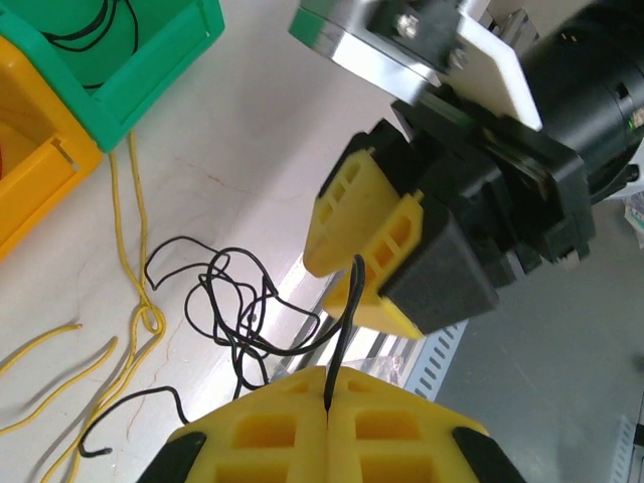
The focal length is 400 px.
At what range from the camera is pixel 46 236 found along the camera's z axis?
0.737ft

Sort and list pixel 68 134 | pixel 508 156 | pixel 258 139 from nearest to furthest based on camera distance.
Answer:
pixel 508 156
pixel 68 134
pixel 258 139

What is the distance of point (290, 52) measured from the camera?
32.6 cm

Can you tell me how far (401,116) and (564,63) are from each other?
0.062m

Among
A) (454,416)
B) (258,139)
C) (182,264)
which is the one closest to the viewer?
(454,416)

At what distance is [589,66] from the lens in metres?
0.142

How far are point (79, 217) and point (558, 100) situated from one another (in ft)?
0.823

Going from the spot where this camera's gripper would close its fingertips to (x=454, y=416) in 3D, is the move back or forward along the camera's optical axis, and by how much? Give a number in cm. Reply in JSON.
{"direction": "back", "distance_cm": 2.6}

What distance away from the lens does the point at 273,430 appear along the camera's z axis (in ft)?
0.237

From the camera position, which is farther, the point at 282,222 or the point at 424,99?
the point at 282,222

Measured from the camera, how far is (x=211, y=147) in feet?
0.924

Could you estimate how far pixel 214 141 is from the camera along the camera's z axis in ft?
0.930

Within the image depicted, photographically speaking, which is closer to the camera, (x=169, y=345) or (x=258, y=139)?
(x=169, y=345)

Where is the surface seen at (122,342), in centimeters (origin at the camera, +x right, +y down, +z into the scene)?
(-12.1, 6.2, 23.8)

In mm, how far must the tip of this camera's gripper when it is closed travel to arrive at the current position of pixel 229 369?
196

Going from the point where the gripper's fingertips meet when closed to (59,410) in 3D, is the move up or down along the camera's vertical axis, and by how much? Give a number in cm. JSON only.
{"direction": "down", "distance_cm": 5.9}

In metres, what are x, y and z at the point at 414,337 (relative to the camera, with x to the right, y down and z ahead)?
(0.037, 0.039, 0.159)

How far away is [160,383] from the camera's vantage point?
0.247 metres

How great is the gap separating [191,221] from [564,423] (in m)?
0.484

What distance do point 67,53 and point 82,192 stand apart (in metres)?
0.084

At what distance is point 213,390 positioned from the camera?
0.264 m

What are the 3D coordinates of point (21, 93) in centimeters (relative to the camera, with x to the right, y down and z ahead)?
(-13.2, -6.5, 17.1)

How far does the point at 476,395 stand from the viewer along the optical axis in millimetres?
395

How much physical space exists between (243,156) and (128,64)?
0.098 m

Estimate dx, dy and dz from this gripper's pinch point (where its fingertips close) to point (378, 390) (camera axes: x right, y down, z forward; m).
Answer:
(0.009, -0.006, -0.016)

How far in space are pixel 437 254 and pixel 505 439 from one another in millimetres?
375

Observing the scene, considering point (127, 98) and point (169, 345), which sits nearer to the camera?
point (127, 98)
